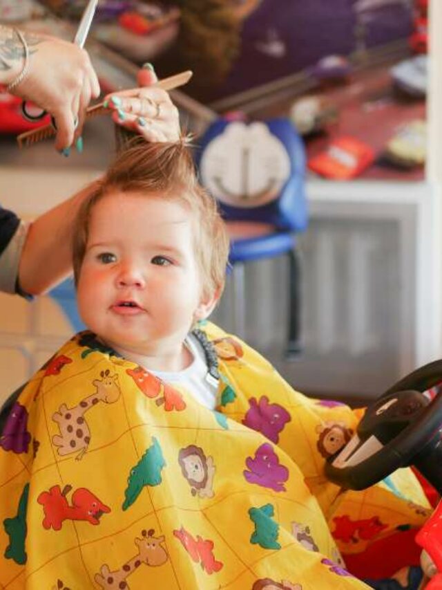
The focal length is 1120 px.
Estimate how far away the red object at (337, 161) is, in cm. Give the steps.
Edges: (309, 158), (375, 158)
Actual span: about 26.0 cm
Span in the image = 375 - 309 = 66 px
Depth = focal length * actual span / span in the image = 1120 * 26.0 / 66 = 441.2 cm
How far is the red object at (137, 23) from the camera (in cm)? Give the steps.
Edges: (119, 16), (152, 30)
Actual span: about 14.8 cm
Span in the image = sqrt((152 - 119)^2 + (30 - 16)^2) = 36 px
Depth = focal length * actual span / span in the image = 1120 * 14.8 / 36 = 460.4 cm
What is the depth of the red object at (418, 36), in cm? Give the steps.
Edges: (420, 18), (418, 53)
Actual span: about 13.5 cm
Span in the image = sqrt((420 - 418)^2 + (53 - 18)^2) = 35 px
Depth = focal length * actual span / span in the image = 1120 * 13.5 / 35 = 432.0 cm
